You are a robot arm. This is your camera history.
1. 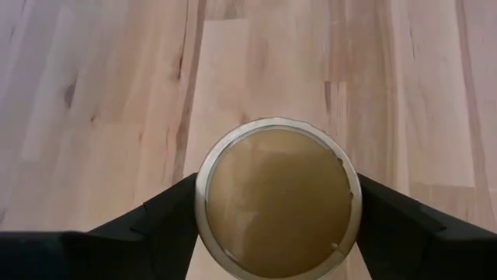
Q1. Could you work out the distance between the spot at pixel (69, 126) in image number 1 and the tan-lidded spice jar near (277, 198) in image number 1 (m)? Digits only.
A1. 0.251

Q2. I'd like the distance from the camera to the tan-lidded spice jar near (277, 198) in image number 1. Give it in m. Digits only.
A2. 0.089

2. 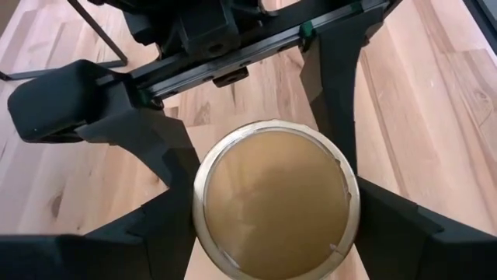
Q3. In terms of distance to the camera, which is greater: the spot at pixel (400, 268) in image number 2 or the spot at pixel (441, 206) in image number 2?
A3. spot at pixel (441, 206) in image number 2

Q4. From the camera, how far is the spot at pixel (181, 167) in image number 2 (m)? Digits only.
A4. 0.120

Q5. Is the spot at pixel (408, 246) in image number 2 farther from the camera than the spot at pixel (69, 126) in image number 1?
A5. No

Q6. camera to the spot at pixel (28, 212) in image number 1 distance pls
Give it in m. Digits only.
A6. 0.234

